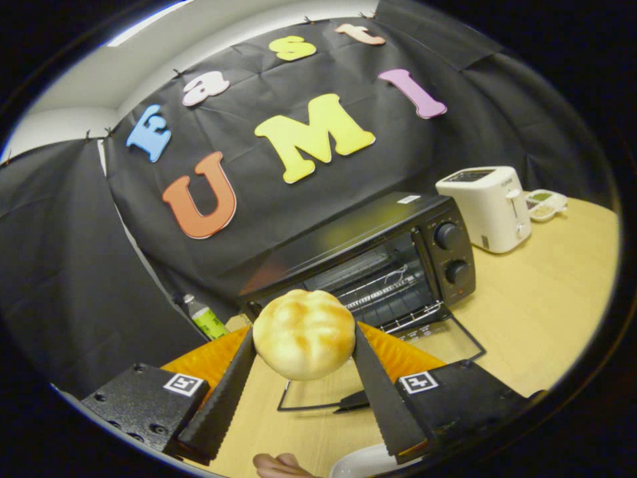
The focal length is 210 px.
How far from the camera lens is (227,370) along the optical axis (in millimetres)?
78

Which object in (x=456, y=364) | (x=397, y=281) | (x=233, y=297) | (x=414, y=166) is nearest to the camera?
(x=456, y=364)

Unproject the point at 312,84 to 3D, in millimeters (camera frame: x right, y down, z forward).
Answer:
(-10, -700, 621)

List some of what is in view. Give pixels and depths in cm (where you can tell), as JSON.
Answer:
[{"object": "pale wooden bench", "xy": [537, 312]}, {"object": "round toasted bun", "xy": [304, 334], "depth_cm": 11.3}, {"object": "small dish", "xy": [545, 205]}, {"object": "black toaster oven", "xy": [378, 265], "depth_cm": 47.8}, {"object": "green bottle", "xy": [205, 317], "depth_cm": 44.0}, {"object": "white toaster", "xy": [487, 207]}]

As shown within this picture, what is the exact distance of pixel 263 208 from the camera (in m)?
0.688

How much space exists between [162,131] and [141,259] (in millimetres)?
679

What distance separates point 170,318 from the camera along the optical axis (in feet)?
2.144

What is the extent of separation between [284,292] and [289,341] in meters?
0.171

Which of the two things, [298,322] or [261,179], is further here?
[261,179]

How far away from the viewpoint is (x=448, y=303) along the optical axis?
271mm

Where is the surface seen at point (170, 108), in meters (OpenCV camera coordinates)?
(-0.697, -0.738, 0.632)

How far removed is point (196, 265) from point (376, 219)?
2.293ft

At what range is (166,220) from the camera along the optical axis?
69.8 centimetres

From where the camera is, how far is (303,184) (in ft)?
2.220

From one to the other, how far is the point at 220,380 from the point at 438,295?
304mm

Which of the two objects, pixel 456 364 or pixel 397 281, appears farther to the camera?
pixel 397 281

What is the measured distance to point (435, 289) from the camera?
27.0cm

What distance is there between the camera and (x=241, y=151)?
672 millimetres
